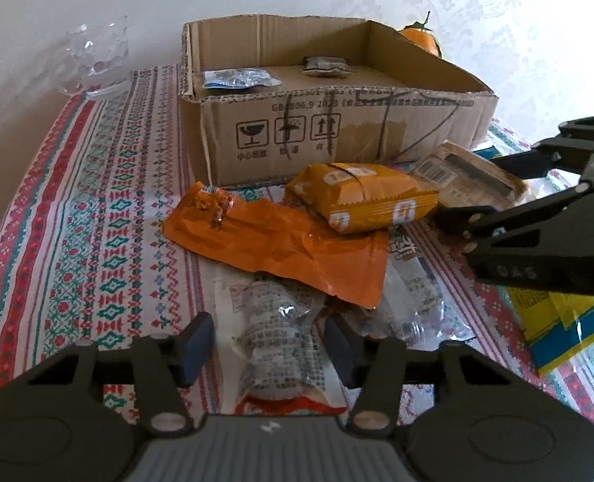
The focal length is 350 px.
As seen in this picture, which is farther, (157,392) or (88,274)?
(88,274)

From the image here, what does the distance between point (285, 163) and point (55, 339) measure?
18.1 centimetres

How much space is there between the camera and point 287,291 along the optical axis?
168mm

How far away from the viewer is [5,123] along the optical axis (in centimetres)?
36.7

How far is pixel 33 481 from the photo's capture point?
0.110 ft

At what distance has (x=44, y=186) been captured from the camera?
0.760 ft

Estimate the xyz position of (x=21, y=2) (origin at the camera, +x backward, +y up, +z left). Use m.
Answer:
(-0.260, 0.322, 0.358)

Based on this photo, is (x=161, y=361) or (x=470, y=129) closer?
(x=161, y=361)

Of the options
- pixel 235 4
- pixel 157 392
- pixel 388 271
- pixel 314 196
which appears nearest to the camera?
pixel 157 392

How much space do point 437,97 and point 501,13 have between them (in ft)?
1.723

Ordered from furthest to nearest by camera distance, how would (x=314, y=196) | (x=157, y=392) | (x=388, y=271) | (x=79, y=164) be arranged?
(x=79, y=164)
(x=314, y=196)
(x=388, y=271)
(x=157, y=392)

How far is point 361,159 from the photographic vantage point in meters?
0.248

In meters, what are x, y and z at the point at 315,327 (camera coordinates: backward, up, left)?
(-0.165, -0.042, -0.009)

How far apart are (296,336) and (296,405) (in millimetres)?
31

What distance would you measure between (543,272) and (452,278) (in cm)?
9.1

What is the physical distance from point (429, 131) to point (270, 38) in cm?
25.4

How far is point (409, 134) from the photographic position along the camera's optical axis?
242 millimetres

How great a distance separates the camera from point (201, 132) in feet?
0.636

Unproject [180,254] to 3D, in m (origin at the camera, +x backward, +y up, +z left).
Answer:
(-0.195, -0.008, 0.068)

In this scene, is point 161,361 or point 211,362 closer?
point 161,361

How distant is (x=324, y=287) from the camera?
161mm

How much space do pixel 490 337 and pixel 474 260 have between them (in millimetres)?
61

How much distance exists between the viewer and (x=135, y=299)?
6.70 inches
